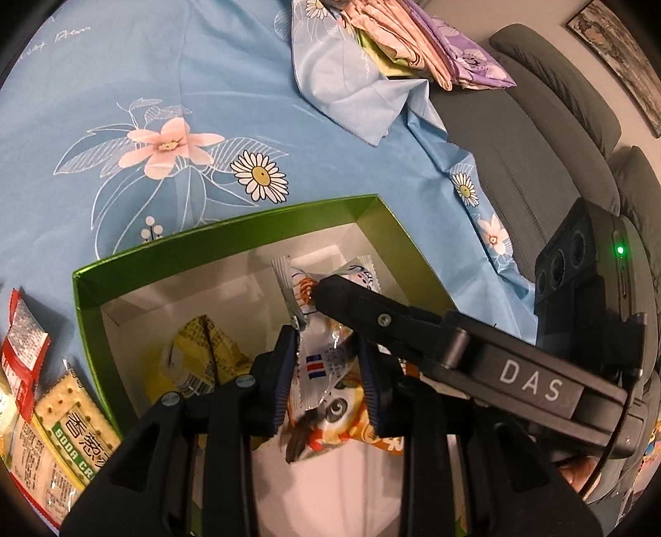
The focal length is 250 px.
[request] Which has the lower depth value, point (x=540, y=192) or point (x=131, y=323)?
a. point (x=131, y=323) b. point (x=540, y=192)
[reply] a. point (x=131, y=323)
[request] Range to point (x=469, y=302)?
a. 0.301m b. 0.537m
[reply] a. 0.301m
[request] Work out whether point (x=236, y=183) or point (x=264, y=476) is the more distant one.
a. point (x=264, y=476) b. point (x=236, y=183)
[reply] b. point (x=236, y=183)
